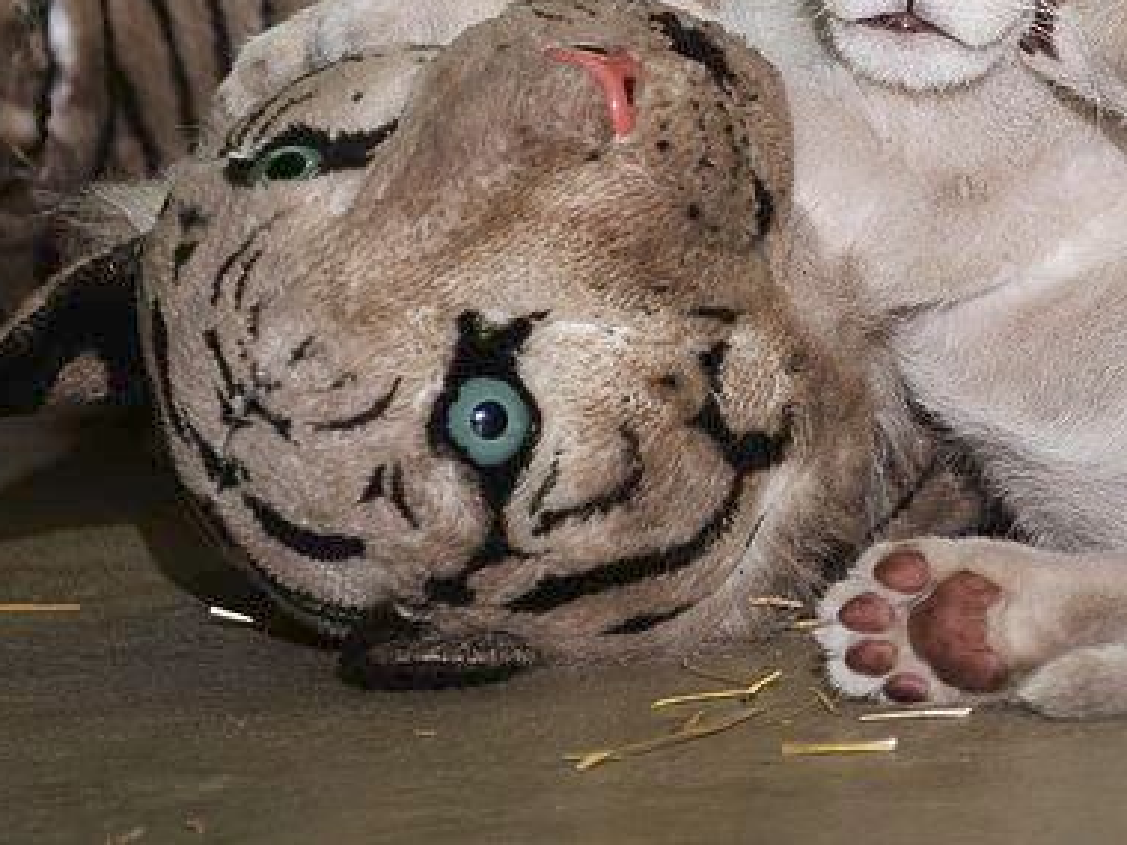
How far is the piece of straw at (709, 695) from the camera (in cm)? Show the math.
Endpoints: (651, 709), (782, 677)
True size ≈ 10.2 cm
Size in pixels = √((782 - 651)² + (709 - 677)²) = 135 px
Focal length ≈ 6590 px
Distance = focal length × true size / size in pixels = 6590 × 10.2 / 135 = 497.9 cm
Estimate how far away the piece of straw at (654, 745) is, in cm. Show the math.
Endpoints: (567, 766), (765, 710)
True size ≈ 14.8 cm
Size in pixels = √((765 - 567)² + (766 - 710)²) = 206 px
Distance = focal length × true size / size in pixels = 6590 × 14.8 / 206 = 473.5 cm
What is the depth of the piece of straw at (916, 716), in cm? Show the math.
Endpoints: (859, 716), (972, 713)
True size ≈ 8.3 cm
Size in pixels = √((972 - 859)² + (716 - 713)²) = 113 px
Distance = focal length × true size / size in pixels = 6590 × 8.3 / 113 = 484.0 cm
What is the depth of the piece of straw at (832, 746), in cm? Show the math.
Endpoints: (781, 751), (899, 745)
True size ≈ 8.4 cm
Size in pixels = √((899 - 781)² + (751 - 745)²) = 118 px
Distance = focal length × true size / size in pixels = 6590 × 8.4 / 118 = 469.1 cm
